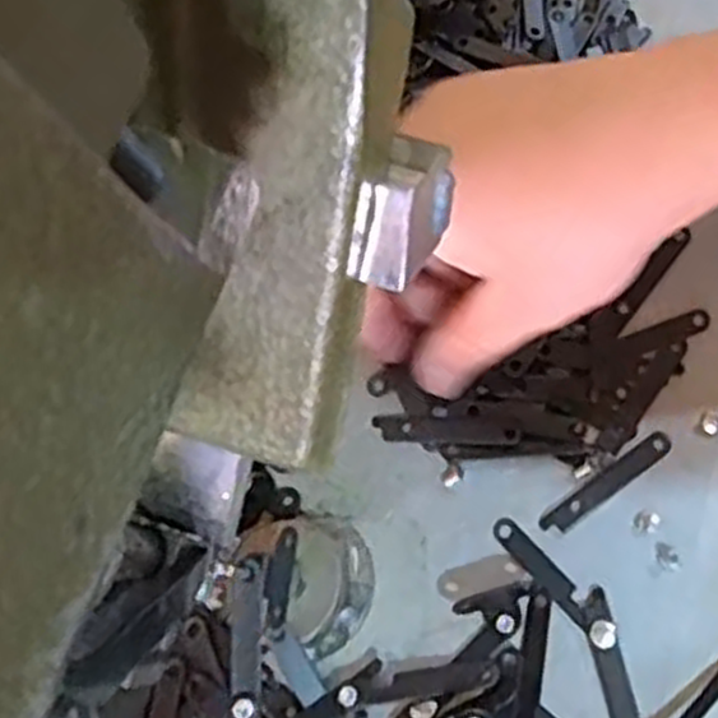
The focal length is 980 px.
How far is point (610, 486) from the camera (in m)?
0.341
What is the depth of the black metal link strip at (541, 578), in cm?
33.5
